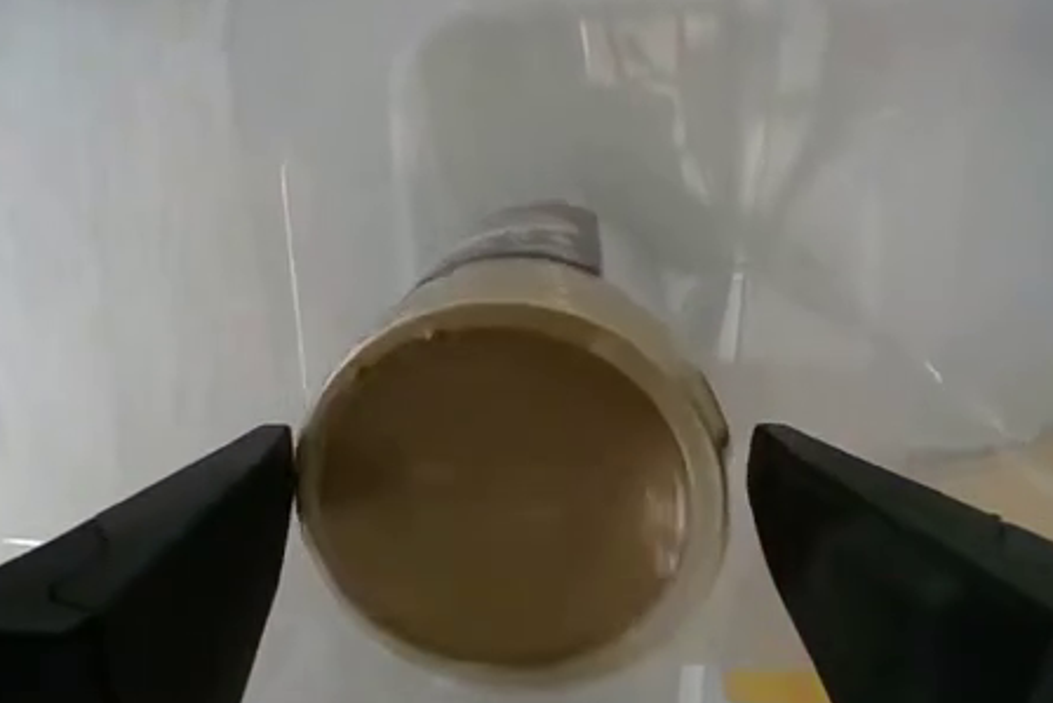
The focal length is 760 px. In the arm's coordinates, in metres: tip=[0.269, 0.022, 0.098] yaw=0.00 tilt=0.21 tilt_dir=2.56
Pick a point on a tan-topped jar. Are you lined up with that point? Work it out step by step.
Tan-topped jar: at (513, 499)
Spot straight below the gripper: (530, 463)
Error right in the picture ≈ -0.001 m
Error up in the picture ≈ -0.002 m
Picture right, in the arm's axes = (cos(yaw), sin(yaw)) = (cos(0.00), sin(0.00)) = (1.000, 0.000)
Picture up, in the arm's axes = (-sin(yaw), cos(yaw)) = (0.000, 1.000)
Move = error right × picture right + error up × picture up = -0.001 × (1.000, 0.000) + (-0.002) × (0.000, 1.000) = (-0.001, -0.002) m
Goal = tip + move = (0.269, 0.022) + (-0.001, -0.002) = (0.268, 0.020) m
Length of the move = √((-0.001)² + (-0.002)²) = 0.002 m
Lined up (within 0.02 m)? 0.002 < 0.02, so yes
